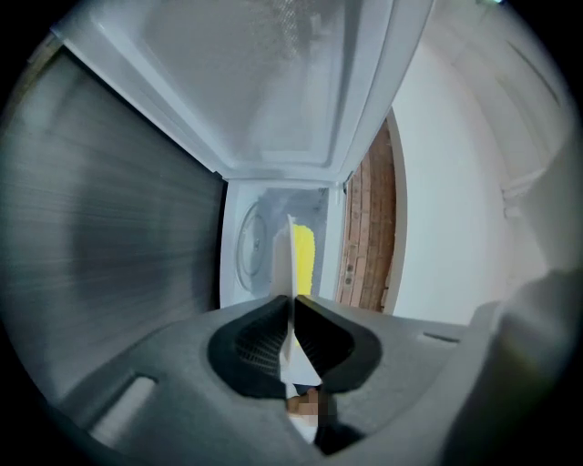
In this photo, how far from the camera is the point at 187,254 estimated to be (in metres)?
0.188

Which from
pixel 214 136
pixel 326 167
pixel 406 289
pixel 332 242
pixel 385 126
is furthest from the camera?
pixel 385 126

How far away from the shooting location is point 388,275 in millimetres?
667

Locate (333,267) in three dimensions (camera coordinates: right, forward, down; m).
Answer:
(0.076, 0.239, 0.066)

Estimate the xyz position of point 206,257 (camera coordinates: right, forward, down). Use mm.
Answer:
(-163, 234, 50)

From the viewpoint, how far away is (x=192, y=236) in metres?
0.198

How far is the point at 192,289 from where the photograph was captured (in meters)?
0.199

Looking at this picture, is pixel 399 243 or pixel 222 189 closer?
pixel 222 189

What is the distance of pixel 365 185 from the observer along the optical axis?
0.709 meters

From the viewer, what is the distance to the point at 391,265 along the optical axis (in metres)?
0.662

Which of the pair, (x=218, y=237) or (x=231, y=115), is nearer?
(x=231, y=115)

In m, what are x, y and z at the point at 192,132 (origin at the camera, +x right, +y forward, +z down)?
(-0.121, 0.124, -0.120)

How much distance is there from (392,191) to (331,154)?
29.91 inches

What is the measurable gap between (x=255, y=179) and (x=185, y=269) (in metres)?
0.204

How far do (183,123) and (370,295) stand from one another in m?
0.952

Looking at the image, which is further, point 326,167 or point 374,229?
point 374,229

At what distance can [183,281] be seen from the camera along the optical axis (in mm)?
180

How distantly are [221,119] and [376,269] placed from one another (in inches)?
33.99

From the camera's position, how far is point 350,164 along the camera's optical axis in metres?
0.174

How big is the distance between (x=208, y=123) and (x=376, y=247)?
2.730 ft

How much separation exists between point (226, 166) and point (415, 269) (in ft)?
2.831

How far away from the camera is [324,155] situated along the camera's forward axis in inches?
6.70

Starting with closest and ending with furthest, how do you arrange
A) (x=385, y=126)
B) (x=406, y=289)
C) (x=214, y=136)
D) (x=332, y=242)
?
(x=214, y=136) → (x=332, y=242) → (x=406, y=289) → (x=385, y=126)
